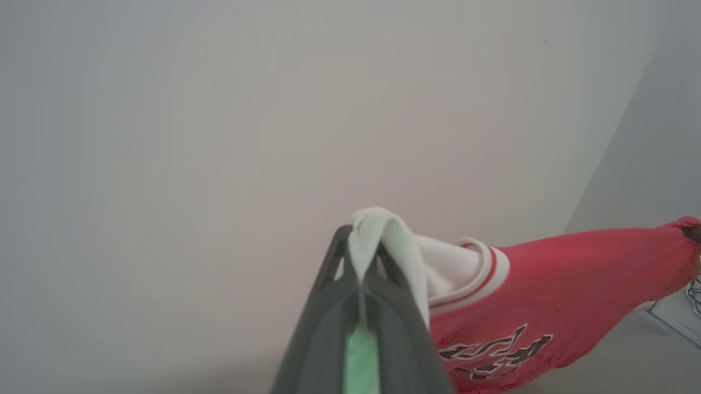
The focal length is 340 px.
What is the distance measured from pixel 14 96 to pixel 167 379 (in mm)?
287

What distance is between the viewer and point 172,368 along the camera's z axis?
350 mm

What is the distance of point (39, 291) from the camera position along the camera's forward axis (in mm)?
278

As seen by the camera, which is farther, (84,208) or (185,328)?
(185,328)

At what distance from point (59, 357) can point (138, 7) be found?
31.0cm

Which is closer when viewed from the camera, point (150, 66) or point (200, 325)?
point (150, 66)

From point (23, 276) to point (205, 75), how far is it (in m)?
0.215

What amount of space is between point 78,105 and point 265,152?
139mm

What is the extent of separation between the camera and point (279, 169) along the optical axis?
31.3cm

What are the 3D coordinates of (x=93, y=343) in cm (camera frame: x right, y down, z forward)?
(-23.2, 13.2, 31.3)

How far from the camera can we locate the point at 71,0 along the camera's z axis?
0.235m

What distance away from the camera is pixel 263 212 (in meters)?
0.319

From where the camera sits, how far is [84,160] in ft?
0.823

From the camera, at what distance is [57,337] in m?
0.300

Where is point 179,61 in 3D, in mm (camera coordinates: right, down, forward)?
(-139, -110, 271)

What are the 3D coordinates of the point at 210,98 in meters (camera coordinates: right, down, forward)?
(-0.116, -0.082, 0.281)

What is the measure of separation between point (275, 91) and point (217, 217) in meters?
0.120

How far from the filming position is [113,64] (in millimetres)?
253

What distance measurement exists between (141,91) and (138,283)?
163 millimetres

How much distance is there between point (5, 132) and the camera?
0.239m

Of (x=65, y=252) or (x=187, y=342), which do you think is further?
(x=187, y=342)
